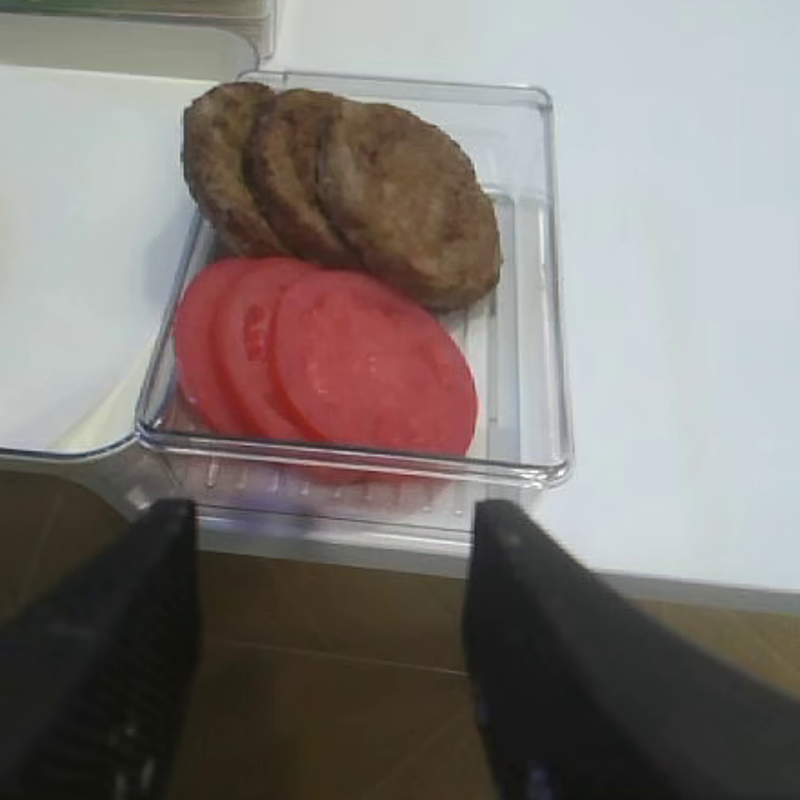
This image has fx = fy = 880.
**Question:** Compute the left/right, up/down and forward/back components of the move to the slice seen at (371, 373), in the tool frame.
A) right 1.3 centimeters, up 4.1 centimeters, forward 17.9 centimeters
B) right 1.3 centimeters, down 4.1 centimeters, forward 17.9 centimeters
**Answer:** B

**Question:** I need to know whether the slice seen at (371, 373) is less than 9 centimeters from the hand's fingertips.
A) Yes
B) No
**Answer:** B

